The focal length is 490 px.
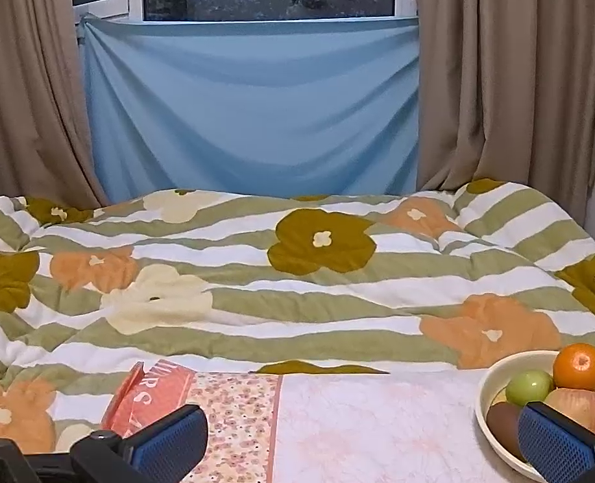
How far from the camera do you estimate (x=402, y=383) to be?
52.5 centimetres

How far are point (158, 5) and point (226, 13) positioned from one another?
240mm

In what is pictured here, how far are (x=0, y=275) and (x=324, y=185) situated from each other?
1085 mm

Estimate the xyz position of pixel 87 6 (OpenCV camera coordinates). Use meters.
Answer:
(-0.740, -0.821, 1.422)

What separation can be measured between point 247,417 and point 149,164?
1.345m

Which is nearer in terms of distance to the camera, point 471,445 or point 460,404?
point 471,445

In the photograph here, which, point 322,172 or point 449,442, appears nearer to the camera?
point 449,442

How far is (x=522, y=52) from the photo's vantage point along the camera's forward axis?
4.070ft

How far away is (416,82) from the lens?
1.540 m

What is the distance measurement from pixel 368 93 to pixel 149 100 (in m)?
0.739

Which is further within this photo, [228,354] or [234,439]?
[228,354]

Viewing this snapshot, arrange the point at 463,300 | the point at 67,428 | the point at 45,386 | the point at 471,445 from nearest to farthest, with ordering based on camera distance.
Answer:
1. the point at 471,445
2. the point at 67,428
3. the point at 45,386
4. the point at 463,300

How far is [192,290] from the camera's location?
3.381ft

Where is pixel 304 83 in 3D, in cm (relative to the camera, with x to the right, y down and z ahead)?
(1.3, -52.5, 155.6)

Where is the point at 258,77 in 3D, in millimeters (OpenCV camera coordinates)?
(-139, -545, 1546)

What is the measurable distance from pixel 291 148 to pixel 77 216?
750mm

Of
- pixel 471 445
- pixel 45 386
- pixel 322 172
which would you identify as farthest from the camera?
pixel 322 172

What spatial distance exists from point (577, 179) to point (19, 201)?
5.908ft

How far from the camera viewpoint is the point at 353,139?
1.628 m

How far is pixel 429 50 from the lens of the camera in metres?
1.319

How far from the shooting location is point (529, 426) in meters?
0.115

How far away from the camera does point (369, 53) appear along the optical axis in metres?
1.509

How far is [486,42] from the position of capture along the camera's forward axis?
1.204 meters
